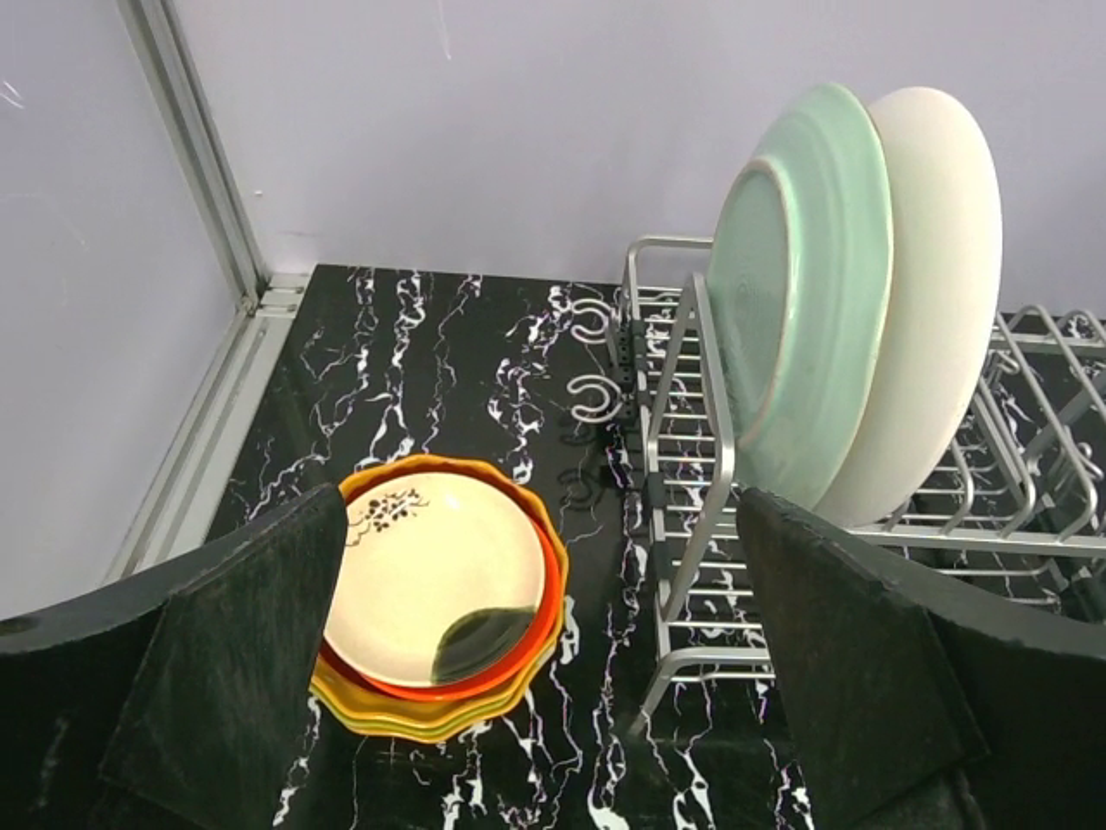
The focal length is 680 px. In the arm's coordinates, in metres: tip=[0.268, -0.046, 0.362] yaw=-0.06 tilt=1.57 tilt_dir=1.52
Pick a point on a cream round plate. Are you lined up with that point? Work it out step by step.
Cream round plate: at (439, 588)
Spot straight below the gripper: (518, 820)
Error right in the image ≈ -0.059 m
Error up in the image ≈ 0.125 m
Image right, in the arm's axes = (cos(yaw), sin(yaw)) = (cos(-0.06), sin(-0.06)) = (0.998, -0.060)
Image up, in the arm's axes = (-sin(yaw), cos(yaw)) = (0.060, 0.998)
Move = error right × image right + error up × image up = -0.059 × (0.998, -0.060) + 0.125 × (0.060, 0.998) = (-0.051, 0.128) m
New position = tip + move = (0.268, -0.046) + (-0.051, 0.128) = (0.217, 0.082) m
Length of the move = √((-0.051)² + 0.128²) = 0.138 m
Lined up (within 0.02 m)? 0.138 ≥ 0.02, so no
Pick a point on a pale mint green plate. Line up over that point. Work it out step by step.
Pale mint green plate: at (800, 258)
Spot straight below the gripper: (518, 820)
Error right in the image ≈ 0.094 m
Error up in the image ≈ 0.129 m
Image right, in the arm's axes = (cos(yaw), sin(yaw)) = (cos(-0.06), sin(-0.06)) = (0.998, -0.060)
Image up, in the arm's axes = (-sin(yaw), cos(yaw)) = (0.060, 0.998)
Move = error right × image right + error up × image up = 0.094 × (0.998, -0.060) + 0.129 × (0.060, 0.998) = (0.102, 0.123) m
New position = tip + move = (0.268, -0.046) + (0.102, 0.123) = (0.370, 0.077) m
Length of the move = √(0.102² + 0.123²) = 0.160 m
Lined up already (within 0.02 m)? 0.160 ≥ 0.02, so no
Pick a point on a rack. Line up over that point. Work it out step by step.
Rack: at (1020, 543)
Spot straight below the gripper: (518, 820)
Error right in the image ≈ 0.242 m
Error up in the image ≈ 0.090 m
Image right, in the arm's axes = (cos(yaw), sin(yaw)) = (cos(-0.06), sin(-0.06)) = (0.998, -0.060)
Image up, in the arm's axes = (-sin(yaw), cos(yaw)) = (0.060, 0.998)
Move = error right × image right + error up × image up = 0.242 × (0.998, -0.060) + 0.090 × (0.060, 0.998) = (0.247, 0.075) m
New position = tip + move = (0.268, -0.046) + (0.247, 0.075) = (0.515, 0.029) m
Length of the move = √(0.247² + 0.075²) = 0.258 m
Lined up already (within 0.02 m)? 0.258 ≥ 0.02, so no
